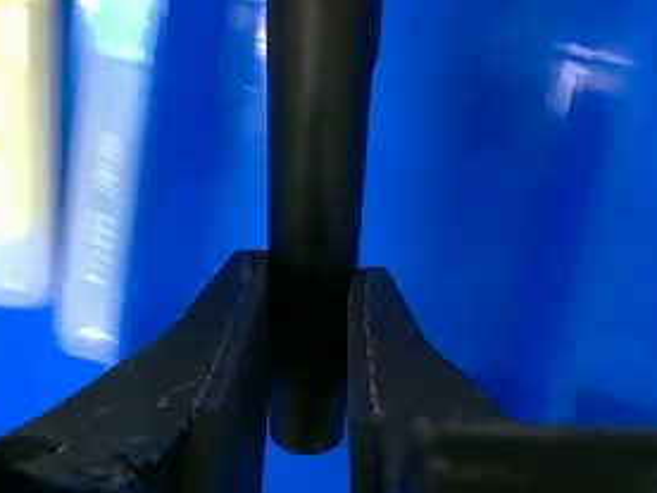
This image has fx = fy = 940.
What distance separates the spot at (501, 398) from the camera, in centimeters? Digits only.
23.1

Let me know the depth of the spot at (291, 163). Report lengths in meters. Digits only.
0.125

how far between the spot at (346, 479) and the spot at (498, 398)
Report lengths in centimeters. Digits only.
4.3

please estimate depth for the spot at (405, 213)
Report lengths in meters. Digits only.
0.222

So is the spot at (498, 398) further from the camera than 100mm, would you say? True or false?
true

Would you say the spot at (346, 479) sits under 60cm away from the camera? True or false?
true

